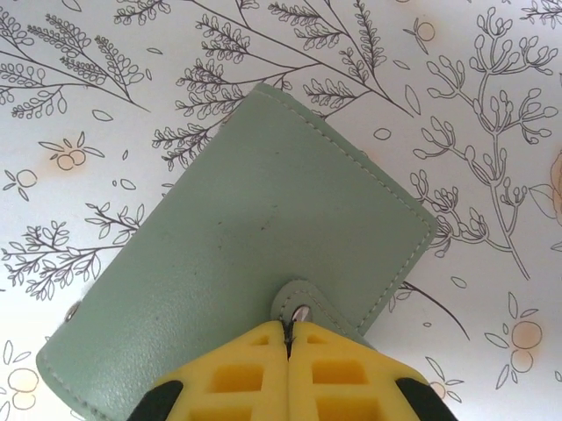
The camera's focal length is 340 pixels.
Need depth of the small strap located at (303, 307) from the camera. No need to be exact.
99 millimeters
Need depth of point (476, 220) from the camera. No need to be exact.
127 millimeters
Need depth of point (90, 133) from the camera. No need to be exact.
110 millimeters
